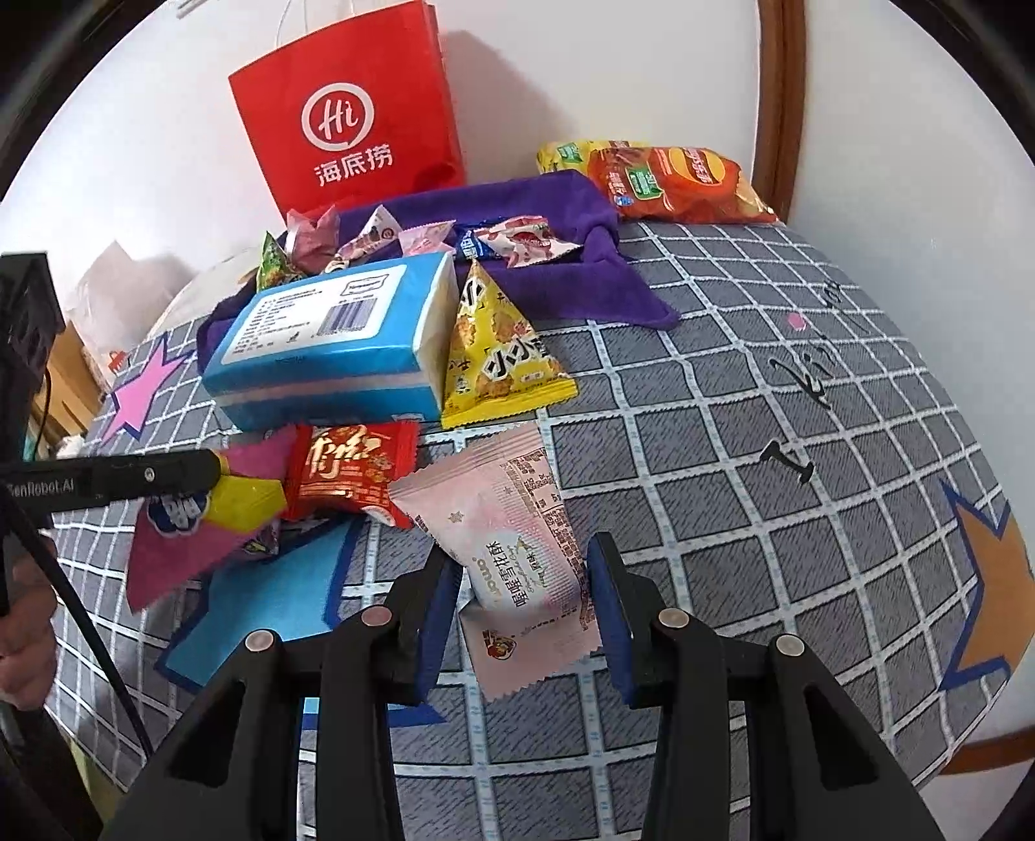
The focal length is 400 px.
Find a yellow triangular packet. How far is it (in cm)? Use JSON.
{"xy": [501, 372], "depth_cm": 19.7}
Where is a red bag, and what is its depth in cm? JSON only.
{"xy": [357, 118], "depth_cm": 28.6}
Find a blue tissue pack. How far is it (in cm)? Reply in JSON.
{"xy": [350, 345], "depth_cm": 17.1}
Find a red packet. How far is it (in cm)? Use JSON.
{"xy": [343, 468], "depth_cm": 17.1}
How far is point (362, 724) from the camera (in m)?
0.05
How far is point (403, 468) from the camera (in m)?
0.18
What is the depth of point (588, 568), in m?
0.11
